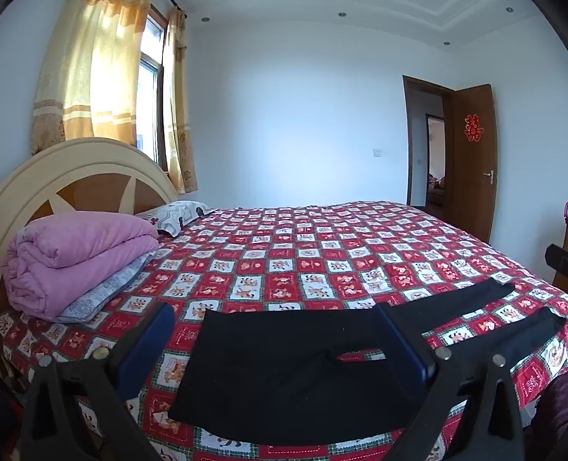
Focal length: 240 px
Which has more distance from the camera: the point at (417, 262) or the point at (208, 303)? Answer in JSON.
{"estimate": "point at (417, 262)"}
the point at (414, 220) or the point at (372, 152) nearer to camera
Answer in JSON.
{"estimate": "point at (414, 220)"}
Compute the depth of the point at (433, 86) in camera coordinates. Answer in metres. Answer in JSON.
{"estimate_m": 2.15}
